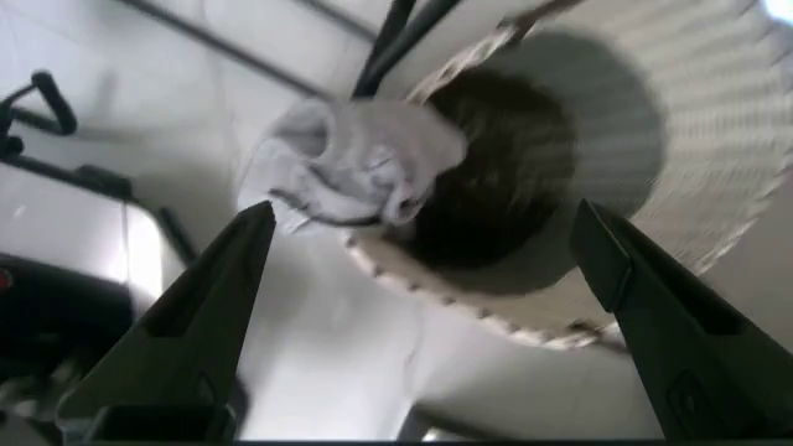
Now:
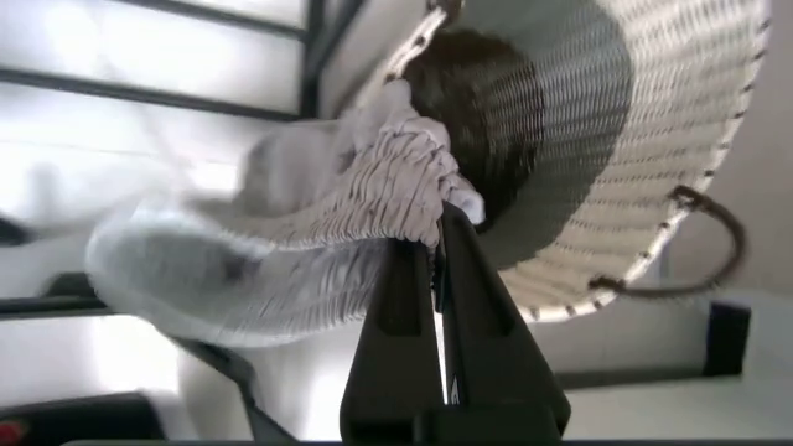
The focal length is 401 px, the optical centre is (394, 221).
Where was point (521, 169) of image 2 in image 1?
[537, 220]
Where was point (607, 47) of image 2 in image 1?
[647, 132]
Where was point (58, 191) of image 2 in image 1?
[114, 100]
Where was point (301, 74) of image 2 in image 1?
[362, 72]
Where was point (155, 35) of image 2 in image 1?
out of view
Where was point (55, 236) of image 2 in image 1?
[94, 138]
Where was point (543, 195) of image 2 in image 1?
[550, 248]
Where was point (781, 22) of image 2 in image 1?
out of view
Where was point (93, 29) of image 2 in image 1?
out of view
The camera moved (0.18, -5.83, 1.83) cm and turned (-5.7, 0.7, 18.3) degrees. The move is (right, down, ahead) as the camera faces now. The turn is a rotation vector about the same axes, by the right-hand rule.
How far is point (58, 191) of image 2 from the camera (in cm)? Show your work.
Match in image 1: (114, 100)
Lens distortion: small
With the camera's turn undone = (114, 100) rotated by (5.7, -0.7, -18.3) degrees = (69, 154)
Shift in y = 154 - 191 = -37 px
Pixels from centre = 154 - 221 = -67 px
Depth = (focal length × move down - pixels from centre × move ahead) / shift = (401 × (-5.83) - (-67) × 1.83) / (-37) = (-2337.83 - (-122.61)) / (-37) = -2215.22 / (-37) = 59.9 cm
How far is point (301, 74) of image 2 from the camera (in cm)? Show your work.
Match in image 1: (362, 72)
Lens distortion: small
With the camera's turn undone = (362, 72) rotated by (5.7, -0.7, -18.3) degrees = (302, 45)
Shift in y = 45 - 74 = -29 px
Pixels from centre = 45 - 221 = -176 px
Depth = (focal length × move down - pixels from centre × move ahead) / shift = (401 × (-5.83) - (-176) × 1.83) / (-29) = (-2337.83 - (-322.08)) / (-29) = -2015.75 / (-29) = 69.5 cm
